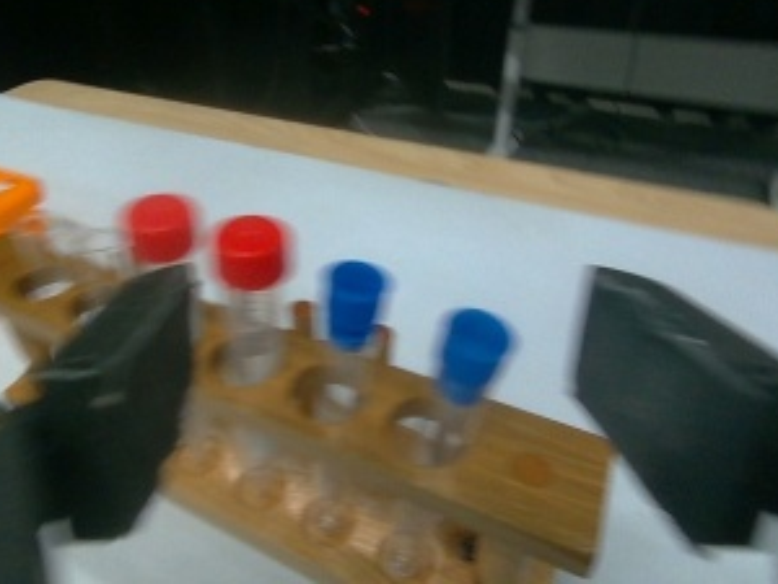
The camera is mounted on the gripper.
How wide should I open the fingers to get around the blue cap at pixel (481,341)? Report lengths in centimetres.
Roughly 1.3 cm.

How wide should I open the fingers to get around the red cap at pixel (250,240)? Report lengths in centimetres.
Roughly 1.6 cm.

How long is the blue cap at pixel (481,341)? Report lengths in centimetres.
I'd say 2.2 cm.

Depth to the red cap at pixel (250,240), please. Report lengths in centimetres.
14.1 cm or so.

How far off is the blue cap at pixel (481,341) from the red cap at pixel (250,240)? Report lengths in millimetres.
approx 60 mm

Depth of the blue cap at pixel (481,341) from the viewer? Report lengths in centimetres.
Roughly 12.7 cm from the viewpoint.

